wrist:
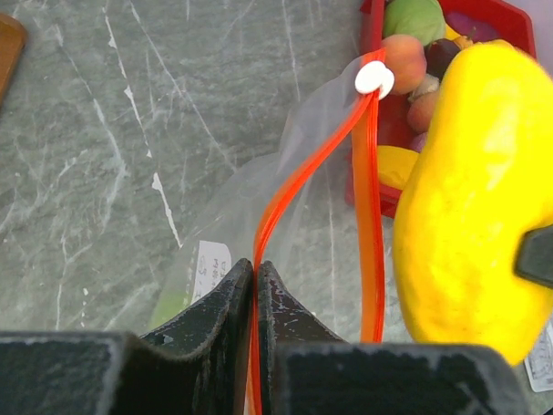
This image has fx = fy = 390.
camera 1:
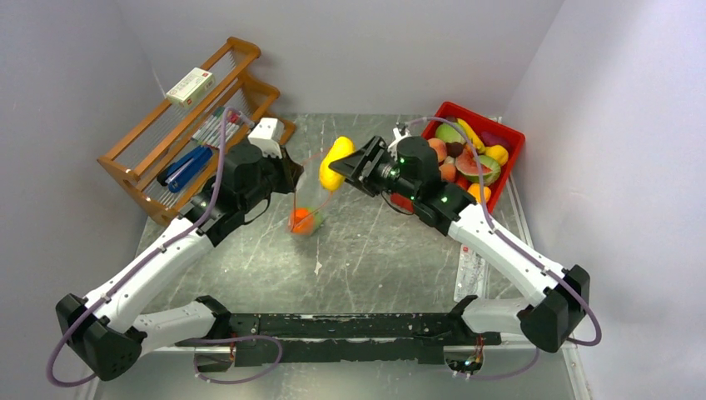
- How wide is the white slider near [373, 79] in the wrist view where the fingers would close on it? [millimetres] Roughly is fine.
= 17
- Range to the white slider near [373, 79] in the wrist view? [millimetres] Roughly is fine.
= 171
